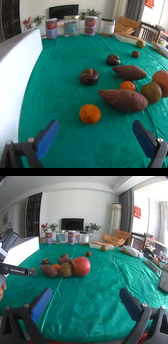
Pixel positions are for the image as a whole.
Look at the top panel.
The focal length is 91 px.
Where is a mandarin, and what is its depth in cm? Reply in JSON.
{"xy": [90, 114], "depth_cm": 12.5}
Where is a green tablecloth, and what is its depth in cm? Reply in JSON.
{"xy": [69, 46], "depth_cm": 31.6}
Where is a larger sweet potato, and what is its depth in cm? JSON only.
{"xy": [123, 100], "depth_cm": 13.6}
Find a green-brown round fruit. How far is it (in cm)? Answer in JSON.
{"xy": [151, 92], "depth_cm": 14.8}
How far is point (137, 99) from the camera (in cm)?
13.3
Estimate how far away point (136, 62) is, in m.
0.288
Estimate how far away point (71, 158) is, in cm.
10.2
